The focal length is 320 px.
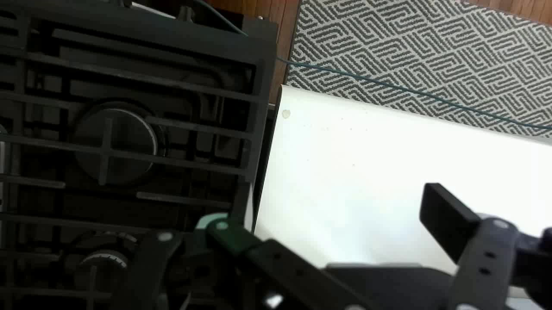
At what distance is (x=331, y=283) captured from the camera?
78 millimetres

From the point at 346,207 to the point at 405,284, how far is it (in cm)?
39.0

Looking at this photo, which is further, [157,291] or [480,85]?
[480,85]

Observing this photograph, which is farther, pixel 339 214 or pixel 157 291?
pixel 339 214

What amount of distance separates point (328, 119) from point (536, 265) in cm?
34.5

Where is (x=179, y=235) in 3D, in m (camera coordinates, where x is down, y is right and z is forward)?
(0.027, -0.034, 0.110)

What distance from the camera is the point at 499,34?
117.7 centimetres

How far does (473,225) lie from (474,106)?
130.5 centimetres

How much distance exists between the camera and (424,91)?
117.4 cm

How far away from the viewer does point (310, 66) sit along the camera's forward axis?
1098mm

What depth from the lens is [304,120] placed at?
0.44 metres

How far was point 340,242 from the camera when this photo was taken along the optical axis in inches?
18.91

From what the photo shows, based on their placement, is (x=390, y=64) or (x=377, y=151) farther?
(x=390, y=64)

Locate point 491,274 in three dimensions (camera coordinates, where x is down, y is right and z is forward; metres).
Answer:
(0.031, 0.056, 0.084)

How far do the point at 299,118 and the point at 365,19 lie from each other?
2.699 ft

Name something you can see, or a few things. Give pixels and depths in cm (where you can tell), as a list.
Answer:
- white counter [370,142]: 45.8 cm
- patterned rug [414,55]: 114.3 cm
- black gas stove [257,129]

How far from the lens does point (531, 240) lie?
115 mm

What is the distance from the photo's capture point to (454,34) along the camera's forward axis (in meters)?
1.15
